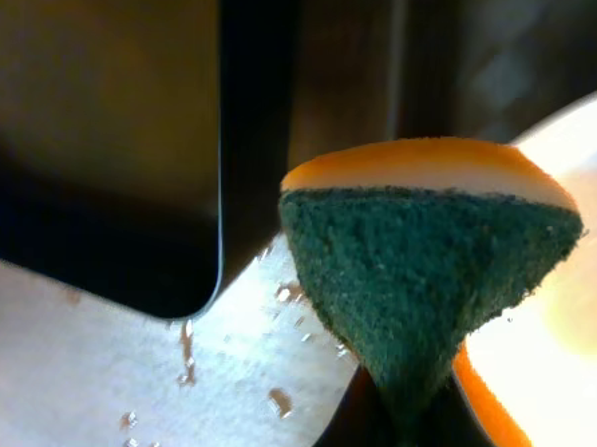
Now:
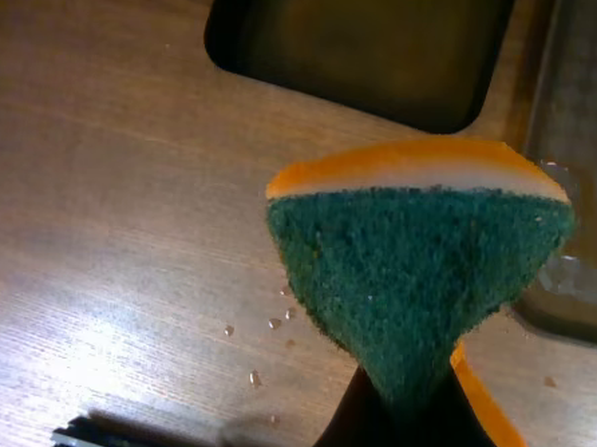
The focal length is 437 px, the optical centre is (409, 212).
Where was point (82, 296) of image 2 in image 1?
out of view
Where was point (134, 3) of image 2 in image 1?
out of view
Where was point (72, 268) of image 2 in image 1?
out of view
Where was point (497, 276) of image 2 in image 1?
on the gripper
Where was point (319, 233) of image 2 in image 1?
on the gripper
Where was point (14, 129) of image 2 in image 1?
out of view
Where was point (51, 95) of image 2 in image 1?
out of view
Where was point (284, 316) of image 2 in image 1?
out of view
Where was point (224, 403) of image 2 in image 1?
out of view
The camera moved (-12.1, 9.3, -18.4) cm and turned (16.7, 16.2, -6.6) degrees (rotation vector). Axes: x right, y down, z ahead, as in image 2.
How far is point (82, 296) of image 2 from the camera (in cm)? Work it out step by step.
In image 1: out of view, so can't triangulate
Depth by eye ~ 32.9 cm
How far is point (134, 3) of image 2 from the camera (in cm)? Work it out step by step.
In image 1: out of view, so can't triangulate
Depth by eye ~ 33.0 cm
